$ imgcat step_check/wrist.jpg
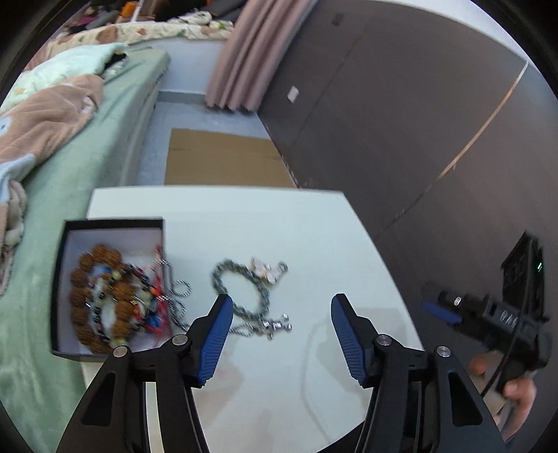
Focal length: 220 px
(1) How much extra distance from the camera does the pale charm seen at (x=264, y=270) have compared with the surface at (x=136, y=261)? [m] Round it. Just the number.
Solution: 0.07
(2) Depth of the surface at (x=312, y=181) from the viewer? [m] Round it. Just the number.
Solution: 1.03
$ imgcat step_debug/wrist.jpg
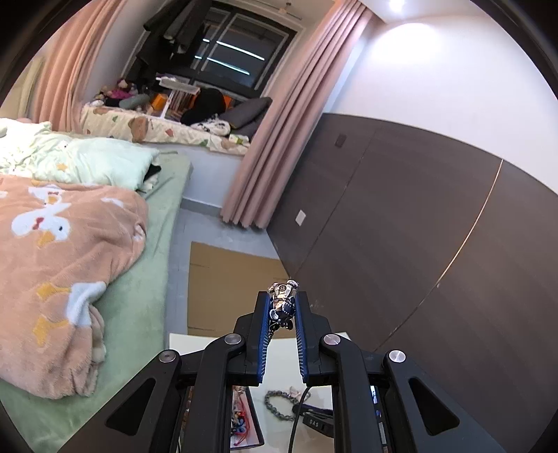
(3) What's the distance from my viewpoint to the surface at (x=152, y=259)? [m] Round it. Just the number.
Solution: 0.46
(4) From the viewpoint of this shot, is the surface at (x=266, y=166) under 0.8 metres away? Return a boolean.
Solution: false
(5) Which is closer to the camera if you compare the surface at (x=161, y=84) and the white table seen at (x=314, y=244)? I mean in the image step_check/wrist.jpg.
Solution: white table seen at (x=314, y=244)
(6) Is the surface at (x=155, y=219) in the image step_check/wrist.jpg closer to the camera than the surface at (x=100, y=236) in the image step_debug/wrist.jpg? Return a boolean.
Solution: true
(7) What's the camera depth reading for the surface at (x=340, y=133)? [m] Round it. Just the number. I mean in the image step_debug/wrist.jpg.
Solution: 1.30
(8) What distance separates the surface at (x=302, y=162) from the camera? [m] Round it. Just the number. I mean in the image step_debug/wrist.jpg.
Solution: 1.65
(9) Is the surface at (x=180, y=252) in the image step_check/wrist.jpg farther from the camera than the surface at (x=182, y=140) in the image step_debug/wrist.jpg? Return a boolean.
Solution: false
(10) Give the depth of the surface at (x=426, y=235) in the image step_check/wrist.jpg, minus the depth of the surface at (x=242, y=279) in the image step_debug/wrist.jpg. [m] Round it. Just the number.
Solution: -0.69
